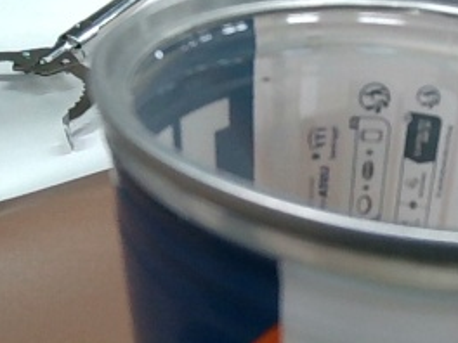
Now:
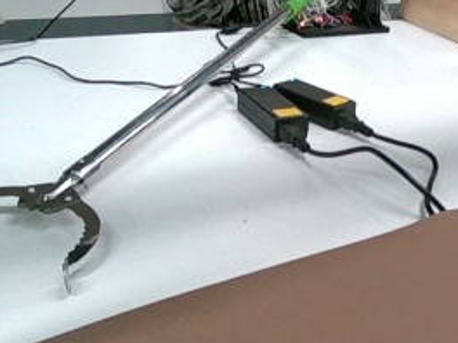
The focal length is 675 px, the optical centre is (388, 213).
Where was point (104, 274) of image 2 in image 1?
hidden
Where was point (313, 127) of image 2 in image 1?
hidden
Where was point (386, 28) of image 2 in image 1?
out of view
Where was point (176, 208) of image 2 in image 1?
hidden
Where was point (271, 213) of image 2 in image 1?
hidden
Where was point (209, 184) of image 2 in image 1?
hidden
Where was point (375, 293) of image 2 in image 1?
hidden
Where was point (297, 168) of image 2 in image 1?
hidden
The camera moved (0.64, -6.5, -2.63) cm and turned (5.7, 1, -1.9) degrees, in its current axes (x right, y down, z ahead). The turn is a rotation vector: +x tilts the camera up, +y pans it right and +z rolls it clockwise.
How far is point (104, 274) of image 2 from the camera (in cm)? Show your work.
Same point in image 1: hidden, so can't triangulate
Depth ~ 51.1 cm
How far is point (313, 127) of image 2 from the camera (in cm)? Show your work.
Same point in image 1: hidden, so can't triangulate
Depth ~ 81.5 cm
